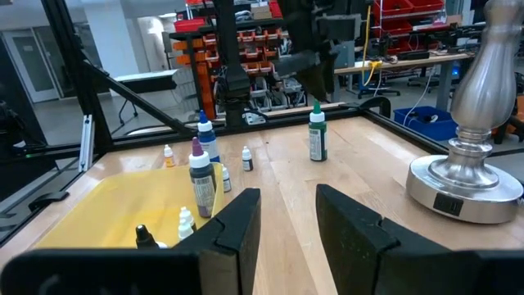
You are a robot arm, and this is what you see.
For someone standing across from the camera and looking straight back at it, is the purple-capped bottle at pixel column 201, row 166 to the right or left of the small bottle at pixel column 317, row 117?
Right.
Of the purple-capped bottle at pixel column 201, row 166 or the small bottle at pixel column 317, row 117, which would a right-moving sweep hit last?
The small bottle.
